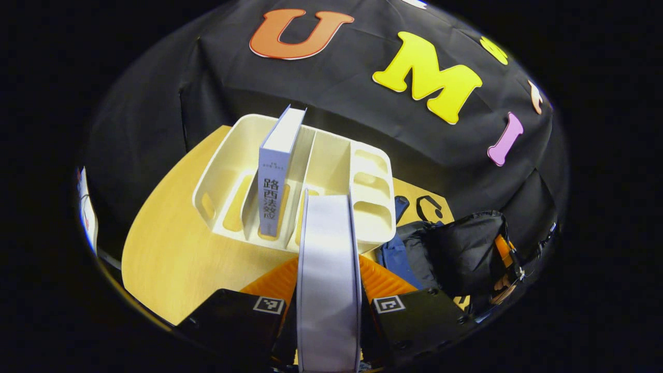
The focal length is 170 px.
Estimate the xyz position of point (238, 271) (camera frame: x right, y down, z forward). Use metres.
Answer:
(-0.174, 0.177, 0.237)

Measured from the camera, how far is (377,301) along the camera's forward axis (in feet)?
0.203

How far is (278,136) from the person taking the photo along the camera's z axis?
0.582 ft

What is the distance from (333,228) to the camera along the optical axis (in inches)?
4.86

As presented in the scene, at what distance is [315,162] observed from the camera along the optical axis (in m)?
0.395

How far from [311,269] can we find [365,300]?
0.043 m

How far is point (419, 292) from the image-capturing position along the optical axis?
0.204 ft

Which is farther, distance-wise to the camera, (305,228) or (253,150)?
(253,150)

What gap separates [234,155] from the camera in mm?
304

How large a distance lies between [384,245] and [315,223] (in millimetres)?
303

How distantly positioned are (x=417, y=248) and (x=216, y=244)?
1.690ft

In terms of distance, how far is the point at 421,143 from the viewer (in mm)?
509

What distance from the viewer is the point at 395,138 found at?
1.658 feet

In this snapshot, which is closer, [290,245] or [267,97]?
[290,245]

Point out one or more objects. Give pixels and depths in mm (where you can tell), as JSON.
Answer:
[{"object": "book", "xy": [328, 269], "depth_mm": 98}, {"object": "table", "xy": [171, 258]}, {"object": "bookshelf", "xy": [332, 161], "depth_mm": 389}]

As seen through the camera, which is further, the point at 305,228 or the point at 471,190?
the point at 471,190

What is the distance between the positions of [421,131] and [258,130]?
520mm

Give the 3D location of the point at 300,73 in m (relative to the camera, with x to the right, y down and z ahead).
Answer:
(-0.088, -0.386, 0.360)
